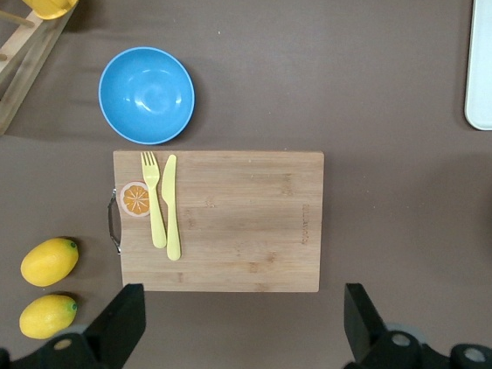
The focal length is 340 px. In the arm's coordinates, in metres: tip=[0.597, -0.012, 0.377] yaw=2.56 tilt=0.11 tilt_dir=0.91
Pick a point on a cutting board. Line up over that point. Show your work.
Cutting board: pixel (238, 212)
Spot straight below the gripper: (262, 155)
Error right in the image ≈ -0.041 m
Error up in the image ≈ -0.091 m
Image right, in the arm's axes = (cos(yaw), sin(yaw)) = (cos(2.56), sin(2.56)) = (-0.836, 0.549)
Image up, in the arm's axes = (-sin(yaw), cos(yaw)) = (-0.549, -0.836)
Move = error right * image right + error up * image up = -0.041 * (-0.836, 0.549) + (-0.091) * (-0.549, -0.836) = (0.084, 0.054) m
Target = tip + move = (0.597, -0.012) + (0.084, 0.054) = (0.681, 0.042) m
Distance to move = sqrt(0.084^2 + 0.054^2) = 0.100 m
Lined up to begin with (within 0.02 m)? 0.100 >= 0.02, so no
